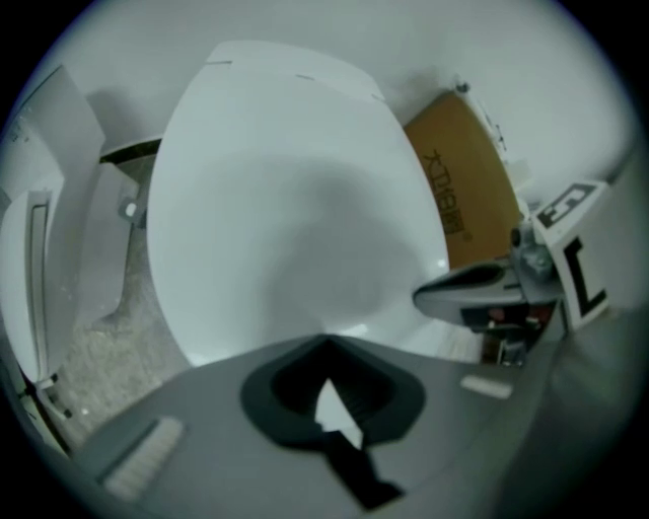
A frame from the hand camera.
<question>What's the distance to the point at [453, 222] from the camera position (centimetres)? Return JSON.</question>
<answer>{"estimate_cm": 43.3}</answer>
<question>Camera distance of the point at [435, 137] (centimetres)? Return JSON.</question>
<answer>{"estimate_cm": 42.4}</answer>
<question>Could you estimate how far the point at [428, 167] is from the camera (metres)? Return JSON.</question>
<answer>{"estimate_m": 0.484}</answer>
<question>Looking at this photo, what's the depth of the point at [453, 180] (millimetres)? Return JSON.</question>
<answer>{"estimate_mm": 407}</answer>
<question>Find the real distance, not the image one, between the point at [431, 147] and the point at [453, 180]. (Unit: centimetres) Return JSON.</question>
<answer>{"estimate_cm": 17.9}</answer>
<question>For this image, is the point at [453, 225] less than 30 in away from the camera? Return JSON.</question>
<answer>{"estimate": true}</answer>
